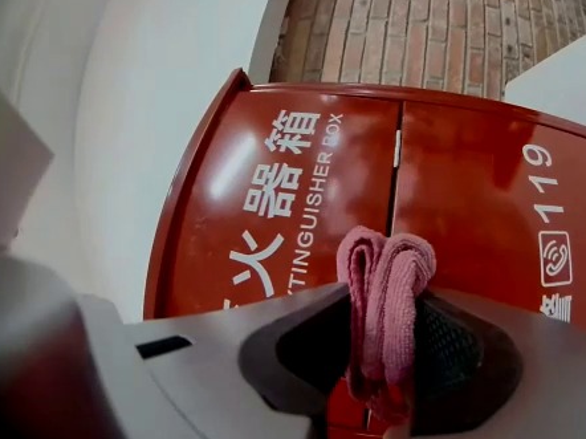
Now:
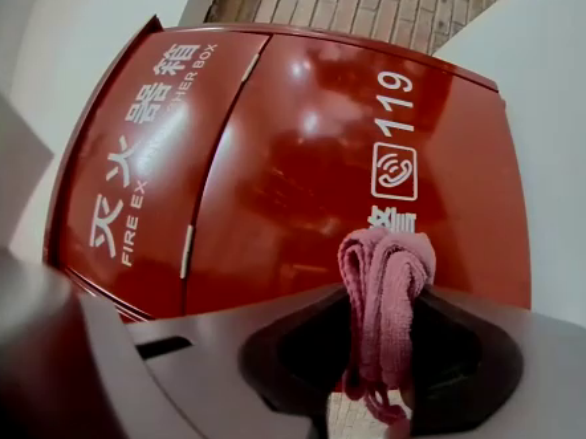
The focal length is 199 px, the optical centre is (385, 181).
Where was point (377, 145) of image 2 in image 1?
[540, 234]
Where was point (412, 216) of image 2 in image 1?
[569, 298]
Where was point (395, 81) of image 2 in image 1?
[538, 155]
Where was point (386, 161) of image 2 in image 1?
[549, 249]
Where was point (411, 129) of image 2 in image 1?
[561, 210]
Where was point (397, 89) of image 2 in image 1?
[541, 165]
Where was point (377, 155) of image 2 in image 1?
[542, 245]
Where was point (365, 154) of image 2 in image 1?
[533, 246]
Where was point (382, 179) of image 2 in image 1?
[548, 269]
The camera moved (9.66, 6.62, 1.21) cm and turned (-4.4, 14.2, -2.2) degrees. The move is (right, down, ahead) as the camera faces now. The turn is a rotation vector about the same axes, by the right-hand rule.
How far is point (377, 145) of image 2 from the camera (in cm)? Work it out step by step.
In image 1: (540, 234)
Lens distortion: too large to triangulate
Depth ≈ 16.0 cm
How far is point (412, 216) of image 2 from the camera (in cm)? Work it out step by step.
In image 1: (569, 298)
Lens distortion: too large to triangulate
Depth ≈ 14.8 cm
